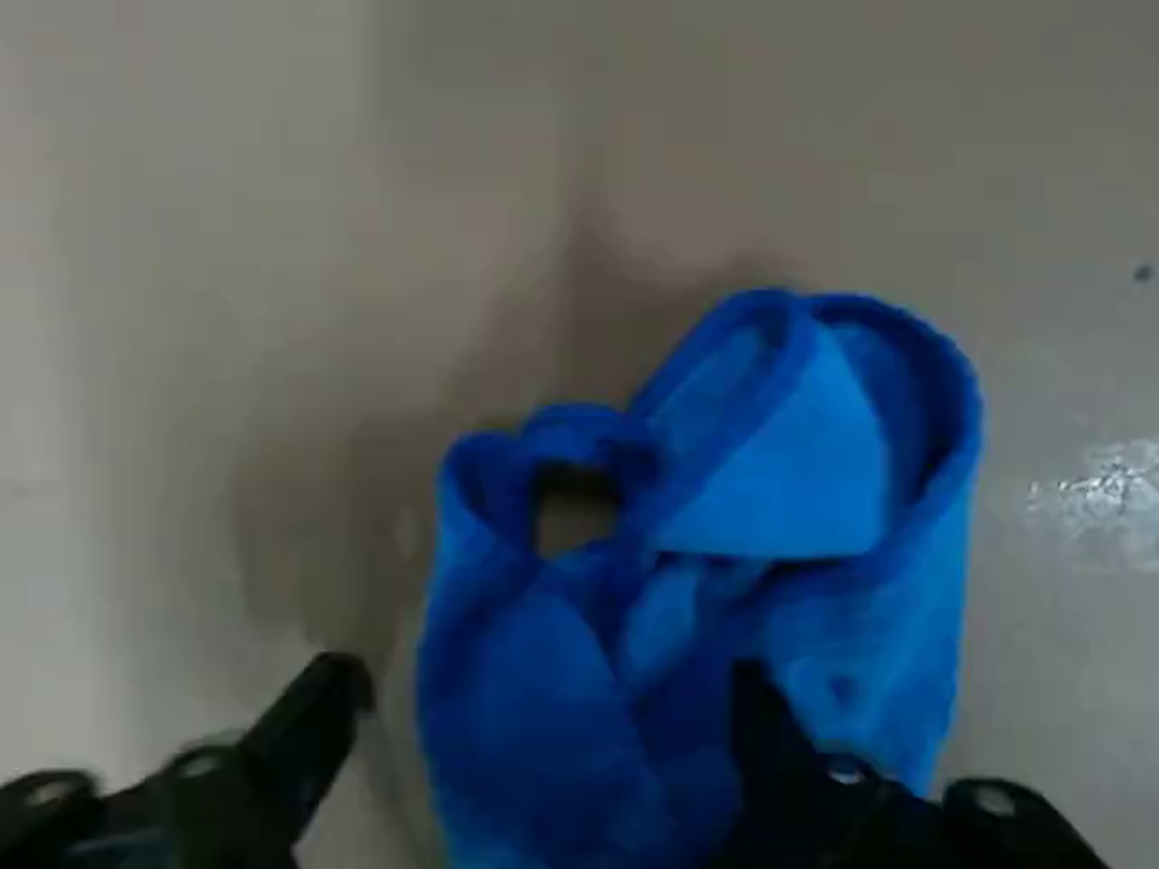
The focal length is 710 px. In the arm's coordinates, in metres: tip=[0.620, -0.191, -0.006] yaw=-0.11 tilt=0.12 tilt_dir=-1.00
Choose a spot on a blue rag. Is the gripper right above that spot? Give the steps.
Blue rag: at (687, 614)
Where the gripper would land: (545, 672)
Offset right in the image ~ 0.024 m
Offset up in the image ~ 0.028 m
Image right, in the arm's axes = (cos(yaw), sin(yaw)) = (cos(-0.11), sin(-0.11)) = (0.994, -0.110)
Image up, in the arm's axes = (-sin(yaw), cos(yaw)) = (0.110, 0.994)
Move = offset right * image right + offset up * image up = 0.024 * (0.994, -0.110) + 0.028 * (0.110, 0.994) = (0.027, 0.025) m
New position = tip + move = (0.620, -0.191) + (0.027, 0.025) = (0.647, -0.166) m
Distance to move = sqrt(0.027**2 + 0.025**2) = 0.037 m
Lined up (within 0.02 m)? 0.037 >= 0.02, so no
